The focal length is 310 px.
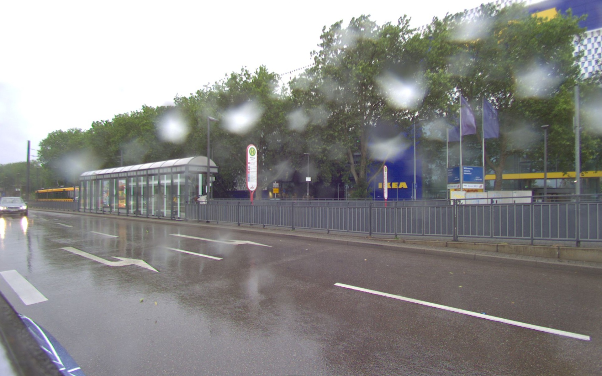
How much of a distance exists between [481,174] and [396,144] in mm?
8441

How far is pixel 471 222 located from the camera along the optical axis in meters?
6.98

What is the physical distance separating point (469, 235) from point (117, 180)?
970 inches

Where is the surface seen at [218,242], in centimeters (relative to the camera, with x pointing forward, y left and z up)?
(1298, 324, -223)

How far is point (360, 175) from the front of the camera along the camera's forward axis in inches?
1425

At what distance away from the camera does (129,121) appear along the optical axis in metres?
56.8

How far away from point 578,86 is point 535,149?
34.7m

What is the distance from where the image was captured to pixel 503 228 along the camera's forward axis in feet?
21.5

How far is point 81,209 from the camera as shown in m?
25.2

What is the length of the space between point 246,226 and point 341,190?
56060 mm

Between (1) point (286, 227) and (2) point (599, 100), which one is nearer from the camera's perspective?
(1) point (286, 227)

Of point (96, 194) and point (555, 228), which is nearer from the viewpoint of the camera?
point (555, 228)

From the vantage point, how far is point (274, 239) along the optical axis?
392 inches

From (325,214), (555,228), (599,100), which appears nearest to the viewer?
(555,228)

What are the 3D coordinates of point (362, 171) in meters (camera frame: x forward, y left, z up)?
(36.13, -7.65, 1.68)

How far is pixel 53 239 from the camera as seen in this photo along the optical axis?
10806 mm

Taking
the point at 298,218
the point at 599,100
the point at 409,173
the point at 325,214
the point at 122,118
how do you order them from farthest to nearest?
the point at 122,118
the point at 409,173
the point at 599,100
the point at 298,218
the point at 325,214

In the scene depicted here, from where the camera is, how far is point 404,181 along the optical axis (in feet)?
191

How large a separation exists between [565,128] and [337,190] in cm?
4413

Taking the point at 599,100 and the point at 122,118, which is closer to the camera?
the point at 599,100

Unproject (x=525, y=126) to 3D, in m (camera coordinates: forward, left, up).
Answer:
(30.70, -22.44, 5.74)

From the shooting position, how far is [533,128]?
2871 centimetres

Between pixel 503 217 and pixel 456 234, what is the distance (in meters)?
0.99
